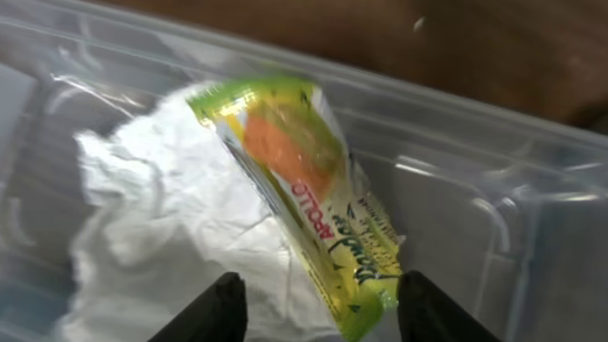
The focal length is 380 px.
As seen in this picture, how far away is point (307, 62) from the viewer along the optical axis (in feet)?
0.747

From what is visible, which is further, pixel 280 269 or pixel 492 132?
pixel 492 132

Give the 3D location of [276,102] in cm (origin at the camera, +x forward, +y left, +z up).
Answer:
(15.5, 1.1, 2.8)

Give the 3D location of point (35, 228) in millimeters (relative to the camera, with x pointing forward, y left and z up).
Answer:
(227, 158, -34)

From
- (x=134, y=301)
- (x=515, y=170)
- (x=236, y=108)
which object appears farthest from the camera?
(x=515, y=170)

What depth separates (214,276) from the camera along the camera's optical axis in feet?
0.620

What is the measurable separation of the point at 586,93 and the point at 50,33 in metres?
0.313

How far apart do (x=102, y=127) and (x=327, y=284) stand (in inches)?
6.47

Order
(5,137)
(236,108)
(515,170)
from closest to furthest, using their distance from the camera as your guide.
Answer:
(236,108)
(515,170)
(5,137)

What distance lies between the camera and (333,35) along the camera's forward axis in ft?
0.753

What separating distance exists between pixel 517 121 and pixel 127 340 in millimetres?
222

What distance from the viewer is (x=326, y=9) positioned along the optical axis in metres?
0.232

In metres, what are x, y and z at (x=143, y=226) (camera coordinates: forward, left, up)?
(0.197, 0.082, -0.028)

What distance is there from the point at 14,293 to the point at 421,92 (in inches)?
10.26

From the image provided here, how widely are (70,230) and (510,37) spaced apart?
0.284m

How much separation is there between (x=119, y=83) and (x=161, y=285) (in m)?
0.127

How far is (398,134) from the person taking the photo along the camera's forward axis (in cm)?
21.3

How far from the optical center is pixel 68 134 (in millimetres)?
232

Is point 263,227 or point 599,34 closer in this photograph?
point 263,227

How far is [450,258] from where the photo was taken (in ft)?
0.668

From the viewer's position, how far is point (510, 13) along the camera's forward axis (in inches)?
8.61

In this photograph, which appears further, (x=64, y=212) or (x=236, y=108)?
(x=64, y=212)

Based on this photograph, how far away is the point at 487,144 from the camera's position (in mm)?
209
